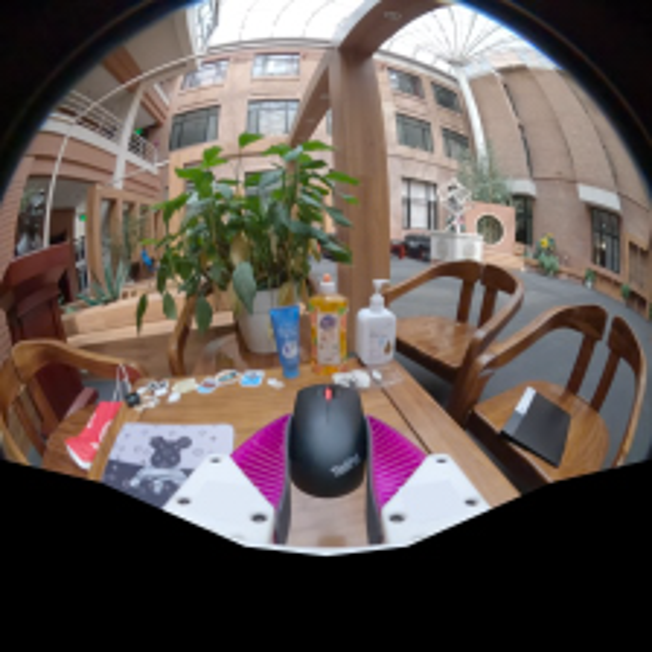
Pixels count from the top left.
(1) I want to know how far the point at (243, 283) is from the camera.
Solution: ~74.7 centimetres.
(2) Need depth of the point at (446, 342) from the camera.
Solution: ~109.4 centimetres.
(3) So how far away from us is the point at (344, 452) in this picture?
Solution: ~11.9 centimetres.
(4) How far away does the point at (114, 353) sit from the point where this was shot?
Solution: ~129.8 centimetres.
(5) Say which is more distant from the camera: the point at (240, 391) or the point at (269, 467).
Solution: The point at (240, 391).
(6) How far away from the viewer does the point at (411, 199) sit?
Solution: ~745.4 centimetres.
